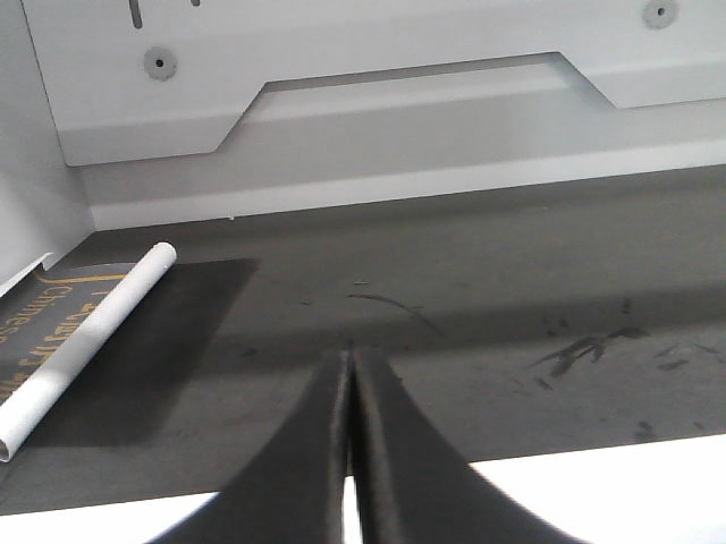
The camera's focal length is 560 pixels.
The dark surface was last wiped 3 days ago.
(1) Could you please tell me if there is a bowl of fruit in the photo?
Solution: No, there is no bowl of fruit in view.
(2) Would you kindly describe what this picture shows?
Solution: A dark, smudged surface in front of white panels has a partly rolled sheet with orange lettering at its left end, and a dark gripper reaches in from the bottom.
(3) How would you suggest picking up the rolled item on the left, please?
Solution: Grip it gently around the roll so that it doesn't get crushed or creased.
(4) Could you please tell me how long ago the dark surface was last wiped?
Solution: 3 days ago
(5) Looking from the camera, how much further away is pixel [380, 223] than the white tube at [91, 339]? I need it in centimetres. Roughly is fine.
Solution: Just about 37 centimeters.
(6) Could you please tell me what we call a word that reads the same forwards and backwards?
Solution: A palindrome
